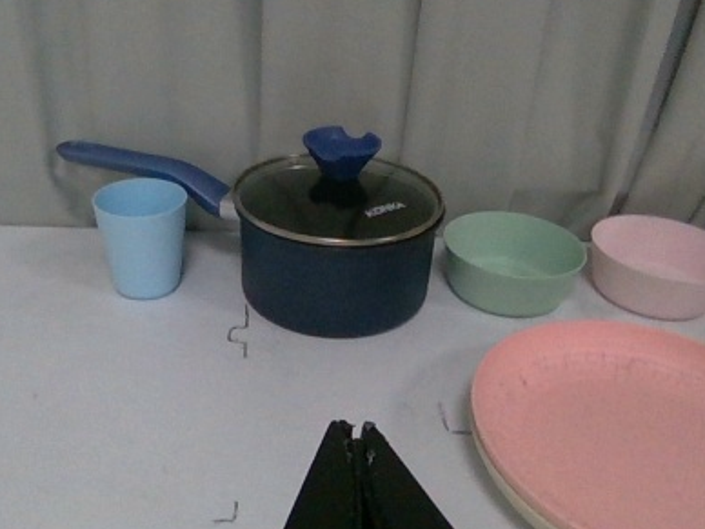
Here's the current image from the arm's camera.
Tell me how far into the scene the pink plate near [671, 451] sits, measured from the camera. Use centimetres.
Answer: Around 48.2 cm
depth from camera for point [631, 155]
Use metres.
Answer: Around 0.691 m
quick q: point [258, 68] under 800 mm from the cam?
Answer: Yes
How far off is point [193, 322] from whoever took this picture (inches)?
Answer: Around 22.7 in
